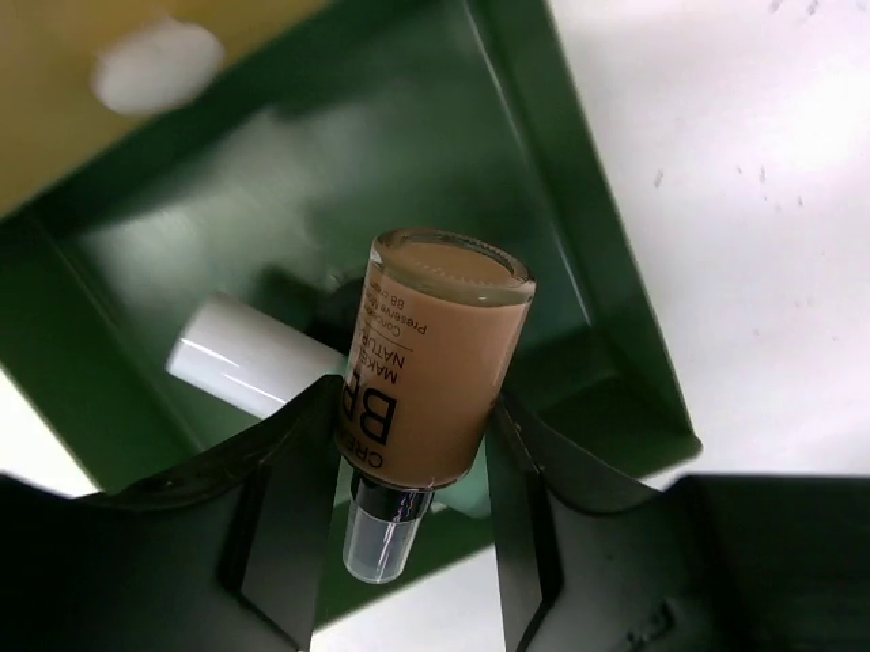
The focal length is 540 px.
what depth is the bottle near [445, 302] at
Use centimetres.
10.6

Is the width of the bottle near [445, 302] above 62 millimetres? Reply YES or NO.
NO

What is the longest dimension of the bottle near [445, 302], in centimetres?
9.2

